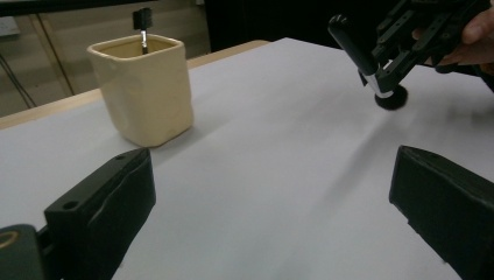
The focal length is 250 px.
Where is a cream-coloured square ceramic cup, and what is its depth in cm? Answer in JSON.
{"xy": [142, 79], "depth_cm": 24.7}
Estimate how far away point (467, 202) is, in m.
0.063
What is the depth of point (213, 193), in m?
0.245
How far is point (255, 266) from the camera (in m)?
0.186
